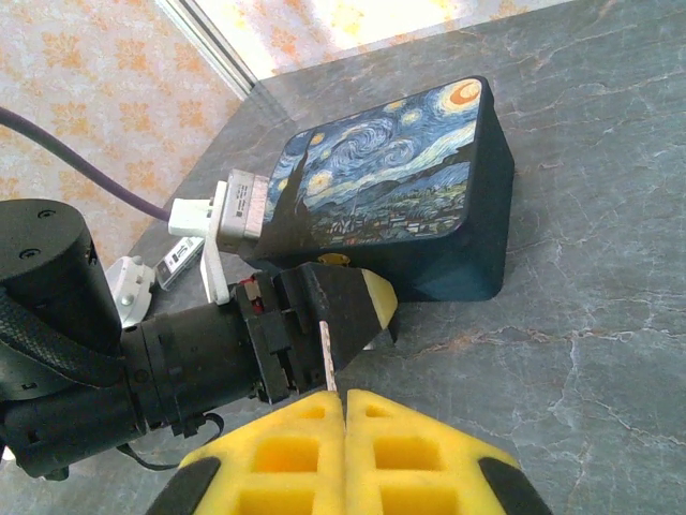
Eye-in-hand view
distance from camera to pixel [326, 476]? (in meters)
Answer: 0.059 m
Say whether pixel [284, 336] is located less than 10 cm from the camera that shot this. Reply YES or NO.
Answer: NO
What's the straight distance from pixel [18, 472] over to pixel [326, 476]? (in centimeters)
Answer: 56.0 cm
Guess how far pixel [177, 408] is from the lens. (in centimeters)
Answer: 20.3 cm
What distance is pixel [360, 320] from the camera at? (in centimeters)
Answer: 23.1 cm
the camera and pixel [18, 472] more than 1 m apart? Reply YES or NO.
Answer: NO
